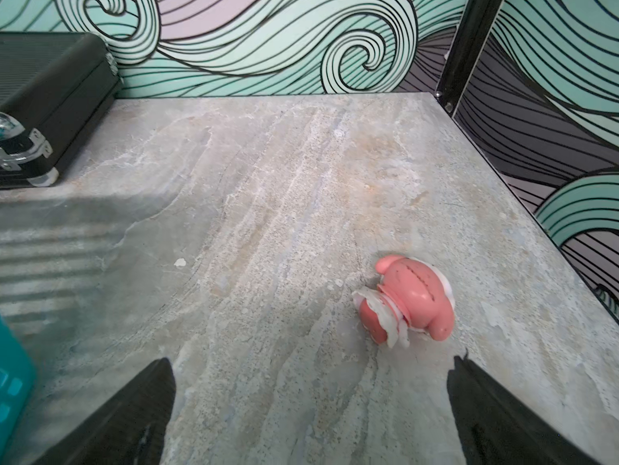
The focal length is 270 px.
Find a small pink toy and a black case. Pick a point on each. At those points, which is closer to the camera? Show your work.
Small pink toy: pixel (411, 301), depth ≈ 17.5 cm
Black case: pixel (17, 93), depth ≈ 22.9 cm
Depths: 17.5 < 22.9
Closer: small pink toy
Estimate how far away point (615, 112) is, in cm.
23.9
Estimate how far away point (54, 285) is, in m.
0.19
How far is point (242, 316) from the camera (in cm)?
19.0
